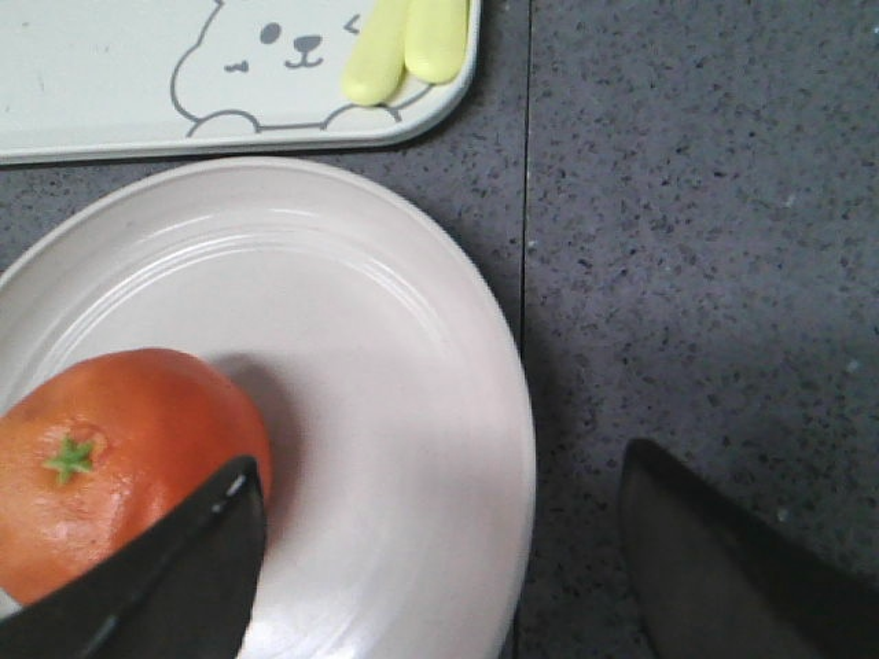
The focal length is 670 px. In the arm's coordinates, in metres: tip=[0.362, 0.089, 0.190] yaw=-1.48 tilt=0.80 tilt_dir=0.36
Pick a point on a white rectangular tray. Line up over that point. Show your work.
White rectangular tray: at (107, 78)
Going straight down, the gripper lands at: (506, 526)
Error right in the picture ≈ -0.162 m
Error up in the picture ≈ 0.186 m
Picture right, in the arm's axes = (cos(yaw), sin(yaw)) = (cos(-1.48), sin(-1.48)) = (0.091, -0.996)
Picture up, in the arm's axes = (-sin(yaw), cos(yaw)) = (0.996, 0.091)
Move = error right × picture right + error up × picture up = -0.162 × (0.091, -0.996) + 0.186 × (0.996, 0.091) = (0.171, 0.178) m
New position = tip + move = (0.362, 0.089) + (0.171, 0.178) = (0.533, 0.267) m
Distance to move = √(0.171² + 0.178²) = 0.247 m
Lined up to begin with (within 0.02 m)? 0.247 ≥ 0.02, so no
